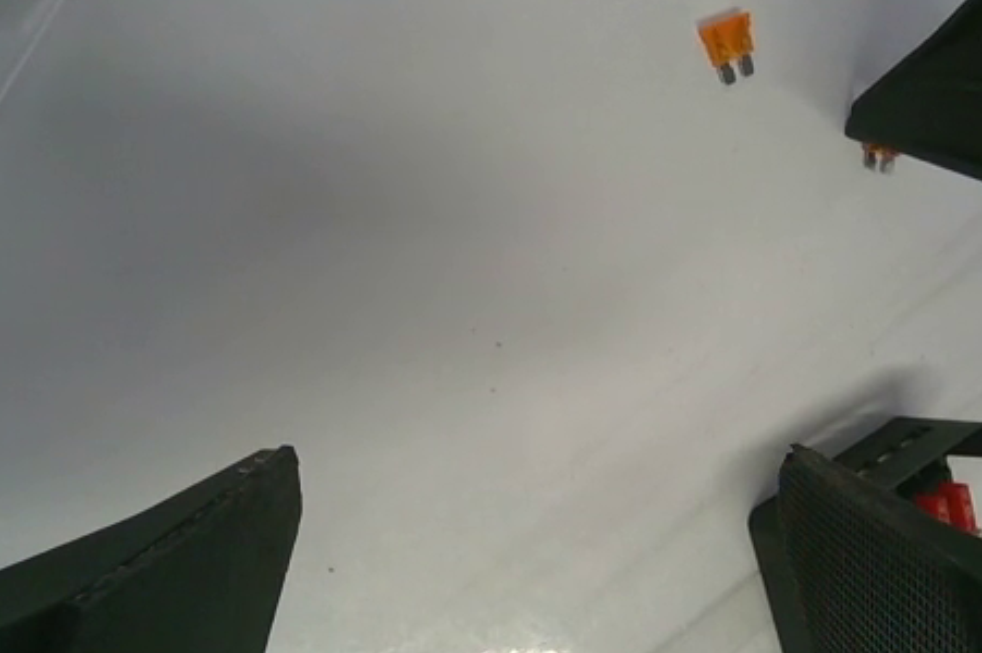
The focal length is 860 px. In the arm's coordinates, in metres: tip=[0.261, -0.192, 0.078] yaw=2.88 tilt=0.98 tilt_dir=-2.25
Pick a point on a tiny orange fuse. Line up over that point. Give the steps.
Tiny orange fuse: at (723, 35)
Spot straight below the gripper: (362, 425)
Error right in the image ≈ 0.117 m
Error up in the image ≈ 0.116 m
Image right, in the arm's axes = (cos(yaw), sin(yaw)) = (cos(2.88), sin(2.88)) = (-0.966, 0.259)
Image up, in the arm's axes = (-sin(yaw), cos(yaw)) = (-0.259, -0.966)
Move = error right × image right + error up × image up = 0.117 × (-0.966, 0.259) + 0.116 × (-0.259, -0.966) = (-0.143, -0.082) m
Target = tip + move = (0.261, -0.192) + (-0.143, -0.082) = (0.118, -0.274) m
Distance to move = √((-0.143)² + (-0.082)²) = 0.165 m
Lined up already (within 0.02 m)? 0.165 ≥ 0.02, so no
